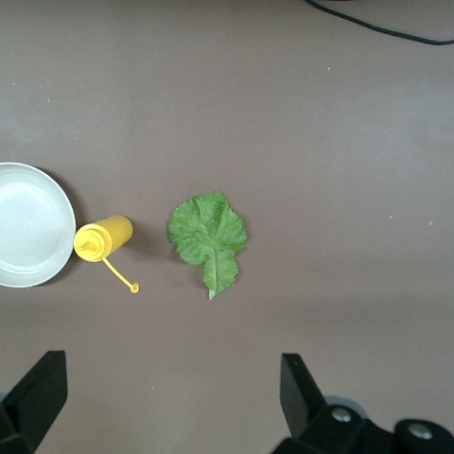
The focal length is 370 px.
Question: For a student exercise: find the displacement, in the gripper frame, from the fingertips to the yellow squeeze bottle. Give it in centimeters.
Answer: Should be 11.0 cm left, 1.5 cm up and 28.2 cm forward.

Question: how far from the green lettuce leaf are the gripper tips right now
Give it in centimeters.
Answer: The green lettuce leaf is 41.3 cm away.

